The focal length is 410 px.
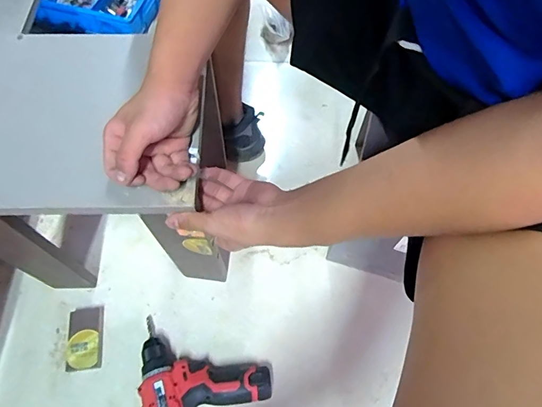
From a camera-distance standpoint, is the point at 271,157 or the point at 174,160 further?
the point at 271,157

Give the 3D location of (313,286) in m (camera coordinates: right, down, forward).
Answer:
(0.074, 0.145, 0.714)

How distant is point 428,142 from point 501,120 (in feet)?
0.161

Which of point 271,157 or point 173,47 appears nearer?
point 173,47

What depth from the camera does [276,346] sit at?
26.56 inches

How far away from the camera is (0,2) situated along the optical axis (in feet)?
2.379

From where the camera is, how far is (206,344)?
674 mm

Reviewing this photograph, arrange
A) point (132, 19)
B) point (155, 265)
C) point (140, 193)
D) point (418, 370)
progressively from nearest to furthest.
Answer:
point (418, 370) < point (140, 193) < point (155, 265) < point (132, 19)

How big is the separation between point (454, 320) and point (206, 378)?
1.494 feet

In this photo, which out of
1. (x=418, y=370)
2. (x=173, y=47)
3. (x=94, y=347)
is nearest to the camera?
(x=418, y=370)

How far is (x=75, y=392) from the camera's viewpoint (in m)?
0.638

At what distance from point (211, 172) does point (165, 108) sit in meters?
0.096

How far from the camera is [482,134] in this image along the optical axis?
10.50 inches

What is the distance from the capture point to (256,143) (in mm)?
785

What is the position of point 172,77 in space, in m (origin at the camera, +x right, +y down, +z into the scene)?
(-0.093, -0.119, 0.385)

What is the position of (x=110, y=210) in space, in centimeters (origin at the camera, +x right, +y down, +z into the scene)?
(-17.4, 0.8, 44.1)

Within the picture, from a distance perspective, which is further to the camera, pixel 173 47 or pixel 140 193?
pixel 140 193

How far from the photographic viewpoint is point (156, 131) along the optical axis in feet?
1.290

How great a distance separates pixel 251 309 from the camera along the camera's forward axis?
69.9 cm

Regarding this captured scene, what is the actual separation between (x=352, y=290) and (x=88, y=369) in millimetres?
450

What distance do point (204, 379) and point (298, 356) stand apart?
15.7 cm

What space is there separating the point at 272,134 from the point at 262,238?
47.9cm

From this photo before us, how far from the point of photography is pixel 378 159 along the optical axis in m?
0.346
